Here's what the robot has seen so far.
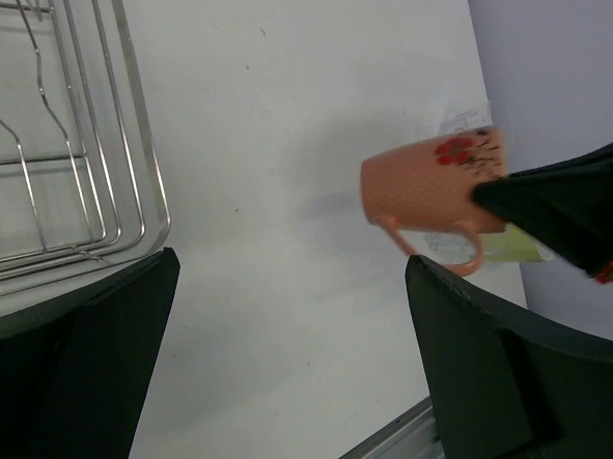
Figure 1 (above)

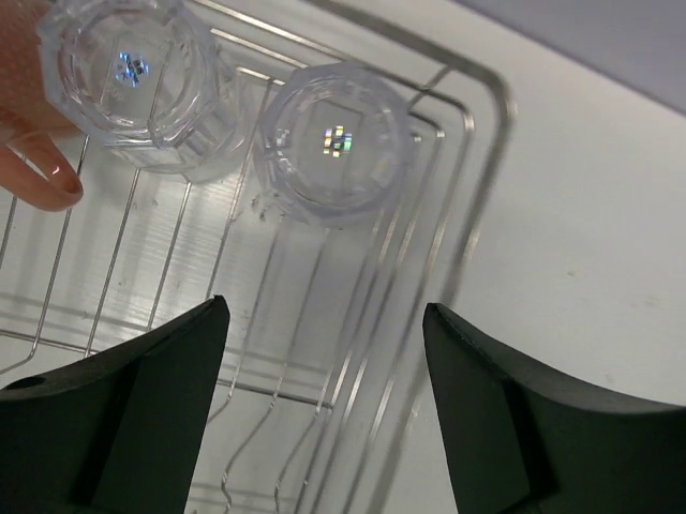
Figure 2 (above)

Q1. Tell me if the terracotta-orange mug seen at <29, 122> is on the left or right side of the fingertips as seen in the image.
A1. Left

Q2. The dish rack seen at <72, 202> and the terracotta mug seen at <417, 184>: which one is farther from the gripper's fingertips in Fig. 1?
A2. The dish rack

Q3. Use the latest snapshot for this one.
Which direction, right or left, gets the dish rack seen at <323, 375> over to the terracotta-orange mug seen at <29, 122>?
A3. Left

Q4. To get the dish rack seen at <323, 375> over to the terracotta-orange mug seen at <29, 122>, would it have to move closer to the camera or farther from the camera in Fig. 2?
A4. Closer

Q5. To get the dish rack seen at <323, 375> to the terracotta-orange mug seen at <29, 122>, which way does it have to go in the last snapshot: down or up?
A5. Up

